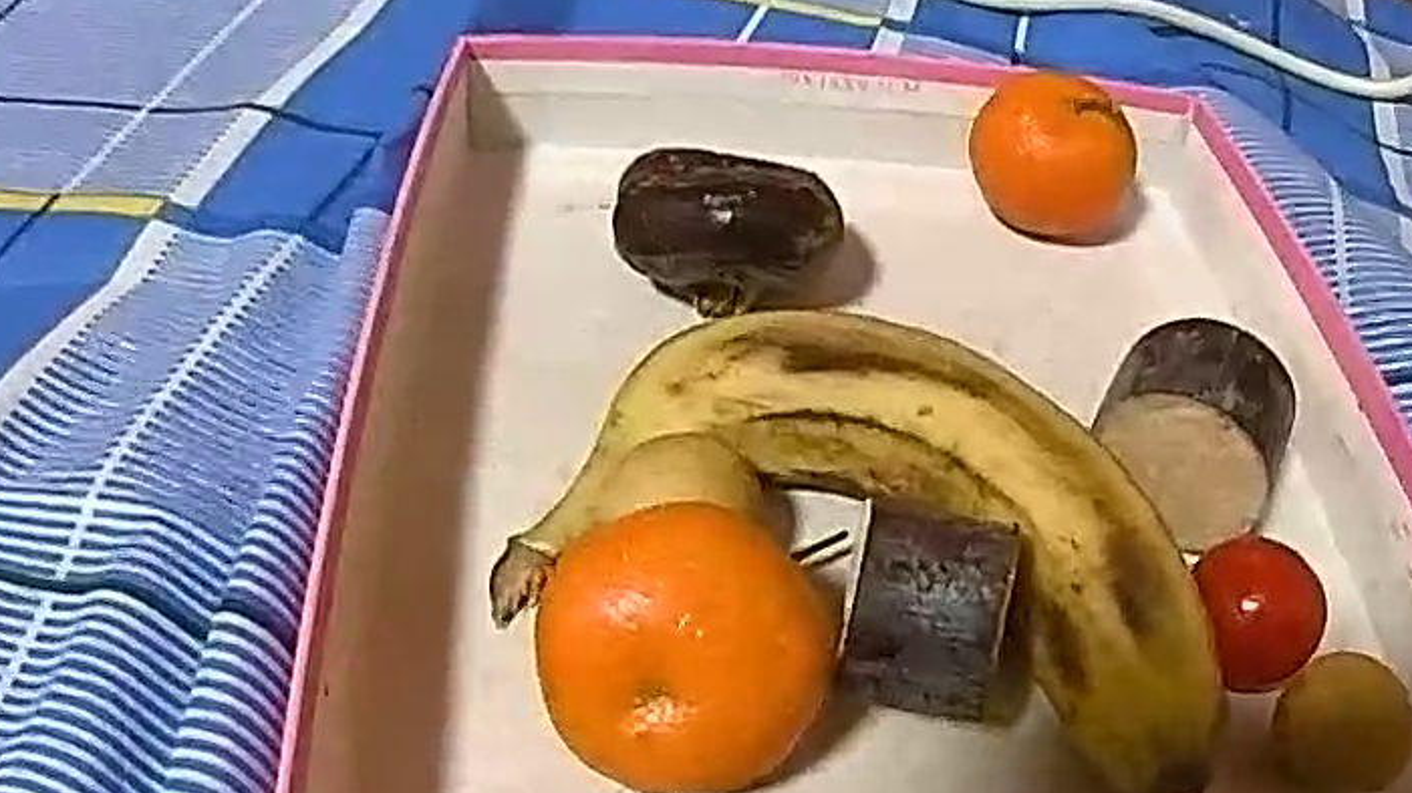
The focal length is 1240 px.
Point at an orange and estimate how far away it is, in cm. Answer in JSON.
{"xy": [683, 647], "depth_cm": 16.0}
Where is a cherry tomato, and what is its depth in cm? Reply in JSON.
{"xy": [1265, 610], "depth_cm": 19.2}
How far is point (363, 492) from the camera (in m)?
0.184
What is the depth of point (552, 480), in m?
0.218
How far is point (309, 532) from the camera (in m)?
0.181
